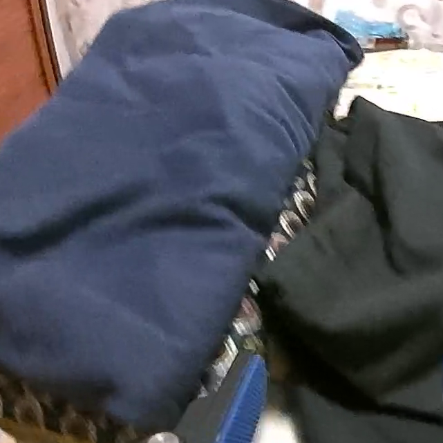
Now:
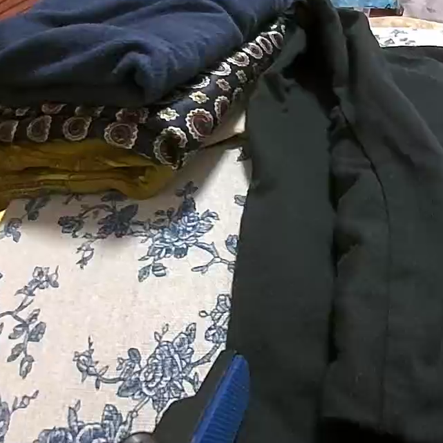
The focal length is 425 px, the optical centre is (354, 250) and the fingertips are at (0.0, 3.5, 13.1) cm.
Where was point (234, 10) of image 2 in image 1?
[250, 210]
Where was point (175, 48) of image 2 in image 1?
[175, 340]
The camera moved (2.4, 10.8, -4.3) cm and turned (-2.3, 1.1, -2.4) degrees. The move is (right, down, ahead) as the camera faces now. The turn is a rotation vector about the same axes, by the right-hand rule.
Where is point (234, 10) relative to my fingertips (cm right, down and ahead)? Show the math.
In image 1: (250, 210)
Lens distortion: too large to triangulate
Estimated depth ≈ 20.0 cm
Right of the camera ≈ -6.6 cm
Down from the camera ≈ -13.2 cm
Offset = (right, down, depth) - fingertips = (-6.6, -13.2, 20.0) - (0.0, 3.5, 13.1) = (-6.6, -16.7, 6.9) cm
Between the fingers? no
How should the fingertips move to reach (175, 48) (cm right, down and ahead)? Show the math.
In image 1: (175, 340)
Lens distortion: too large to triangulate
Estimated depth ≈ 15.7 cm
Right of the camera ≈ -7.7 cm
Down from the camera ≈ -8.7 cm
Offset = (right, down, depth) - fingertips = (-7.7, -8.7, 15.7) - (0.0, 3.5, 13.1) = (-7.7, -12.2, 2.6) cm
Between the fingers? no
